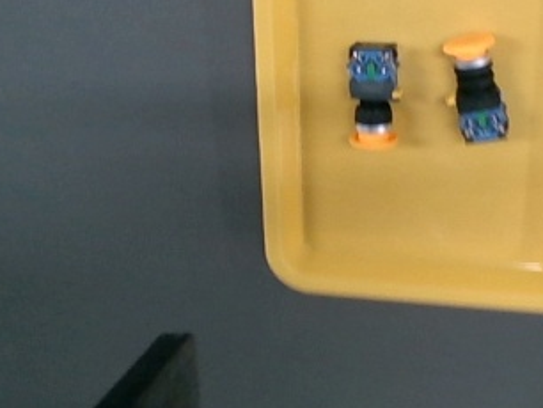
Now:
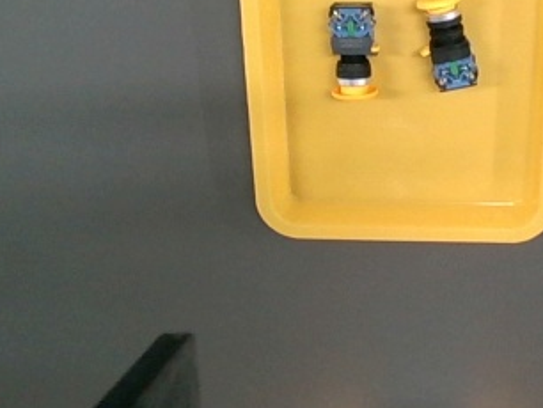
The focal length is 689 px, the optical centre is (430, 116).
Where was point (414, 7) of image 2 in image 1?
[441, 51]
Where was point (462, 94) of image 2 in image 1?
[490, 147]
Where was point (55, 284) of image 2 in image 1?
[60, 321]
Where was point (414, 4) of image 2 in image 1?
[441, 47]
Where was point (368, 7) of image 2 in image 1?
[391, 49]
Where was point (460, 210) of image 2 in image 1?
[484, 271]
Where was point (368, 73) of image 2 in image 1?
[388, 120]
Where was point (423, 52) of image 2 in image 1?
[449, 100]
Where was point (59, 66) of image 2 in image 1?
[70, 97]
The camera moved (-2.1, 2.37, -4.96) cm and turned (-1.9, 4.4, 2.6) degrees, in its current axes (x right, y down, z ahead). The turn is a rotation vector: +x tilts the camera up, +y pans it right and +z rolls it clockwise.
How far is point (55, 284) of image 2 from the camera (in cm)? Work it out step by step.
In image 1: (60, 321)
Lens distortion: small
Corrected for the turn = (60, 321) rotated by (1.9, -4.4, -2.6) degrees = (3, 323)
Parallax in x = 3 - 55 = -52 px
Pixels from centre = 3 - 430 = -427 px
Depth = (focal length * move right - pixels from centre * move ahead) / parallax = (689 * (-2.1) - (-427) * (-4.96)) / (-52) = (-1446.9 - 2117.92) / (-52) = -3564.82 / (-52) = 68.6 cm
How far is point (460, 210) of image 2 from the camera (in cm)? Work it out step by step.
In image 1: (484, 271)
Lens distortion: small
Corrected for the turn = (484, 271) rotated by (1.9, -4.4, -2.6) degrees = (437, 245)
Parallax in y = 245 - 210 = 35 px
Pixels from centre = 245 - 116 = 129 px
Depth = (focal length * move down - pixels from centre * move ahead) / parallax = (689 * 2.37 - 129 * (-4.96)) / 35 = (1632.93 - (-639.84)) / 35 = 2272.77 / 35 = 64.9 cm
